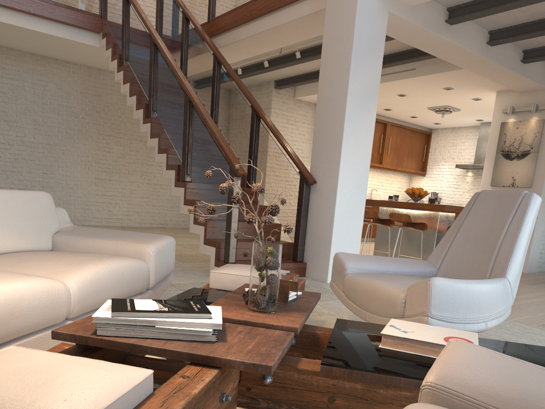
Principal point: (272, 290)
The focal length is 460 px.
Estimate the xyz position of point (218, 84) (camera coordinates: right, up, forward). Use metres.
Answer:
(-0.73, 2.78, 6.26)

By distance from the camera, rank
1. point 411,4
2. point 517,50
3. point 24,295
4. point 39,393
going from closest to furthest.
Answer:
point 39,393, point 24,295, point 411,4, point 517,50

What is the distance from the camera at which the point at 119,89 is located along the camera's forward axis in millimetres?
8767

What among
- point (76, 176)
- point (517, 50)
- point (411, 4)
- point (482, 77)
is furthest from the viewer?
point (76, 176)

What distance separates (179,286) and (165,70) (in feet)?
9.71

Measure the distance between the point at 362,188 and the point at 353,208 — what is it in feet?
0.80

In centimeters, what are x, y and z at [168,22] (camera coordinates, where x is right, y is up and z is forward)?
(-164, 423, 731)

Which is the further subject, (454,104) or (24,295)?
(454,104)

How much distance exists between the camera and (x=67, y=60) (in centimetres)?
813

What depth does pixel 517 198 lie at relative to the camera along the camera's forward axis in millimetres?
2686

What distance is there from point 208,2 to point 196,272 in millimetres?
4581

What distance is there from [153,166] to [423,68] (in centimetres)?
539

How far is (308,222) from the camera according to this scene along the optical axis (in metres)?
5.07

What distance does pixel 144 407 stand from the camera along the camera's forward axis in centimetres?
104

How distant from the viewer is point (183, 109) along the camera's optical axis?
5.20m

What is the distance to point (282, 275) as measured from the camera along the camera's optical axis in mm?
2221

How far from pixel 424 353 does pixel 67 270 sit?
1.66 metres

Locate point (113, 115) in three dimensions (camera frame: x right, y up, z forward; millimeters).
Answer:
(-3015, 3323, 8806)

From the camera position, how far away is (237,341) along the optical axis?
147 centimetres

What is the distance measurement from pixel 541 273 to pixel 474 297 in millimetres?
6067

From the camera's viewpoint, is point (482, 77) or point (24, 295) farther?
point (482, 77)

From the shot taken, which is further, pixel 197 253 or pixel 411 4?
pixel 197 253

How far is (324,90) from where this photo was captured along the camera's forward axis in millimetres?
4773
